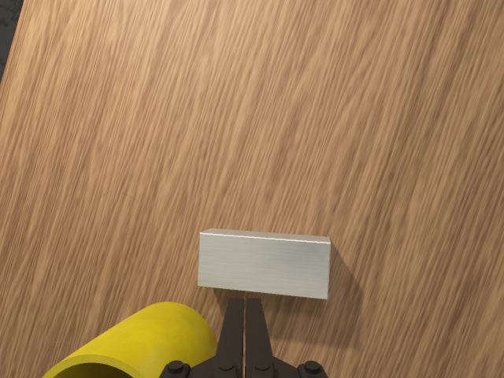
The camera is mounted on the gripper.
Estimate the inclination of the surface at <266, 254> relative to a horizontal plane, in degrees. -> 0
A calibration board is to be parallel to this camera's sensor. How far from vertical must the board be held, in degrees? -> 80
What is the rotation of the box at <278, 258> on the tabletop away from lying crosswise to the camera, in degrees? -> 3
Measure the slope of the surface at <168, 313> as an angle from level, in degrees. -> 87
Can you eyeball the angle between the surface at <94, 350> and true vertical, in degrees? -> 1
